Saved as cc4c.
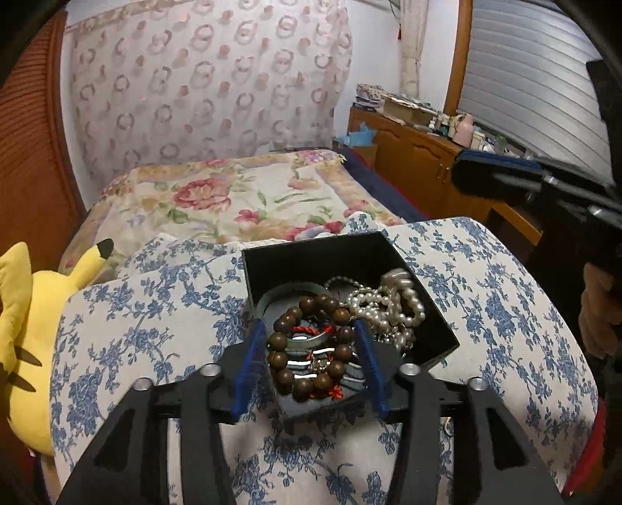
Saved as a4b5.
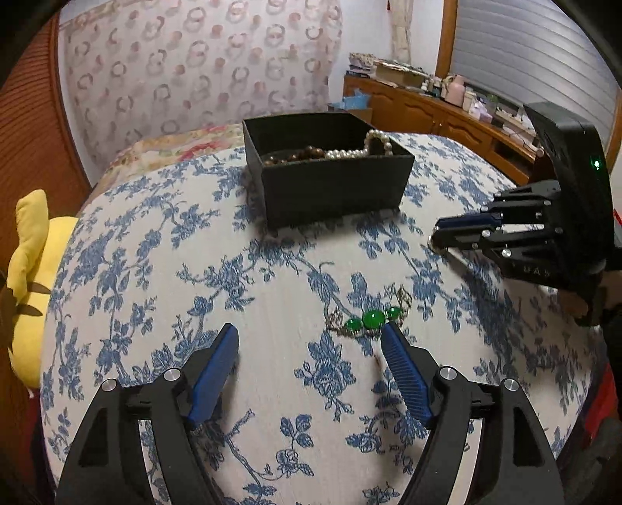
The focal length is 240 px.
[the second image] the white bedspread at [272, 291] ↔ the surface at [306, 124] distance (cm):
19.9
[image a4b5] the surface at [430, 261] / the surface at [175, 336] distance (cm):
19.2
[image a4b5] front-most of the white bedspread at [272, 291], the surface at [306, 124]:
white bedspread at [272, 291]
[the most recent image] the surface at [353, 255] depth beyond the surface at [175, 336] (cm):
4.8
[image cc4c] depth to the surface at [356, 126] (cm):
187.2
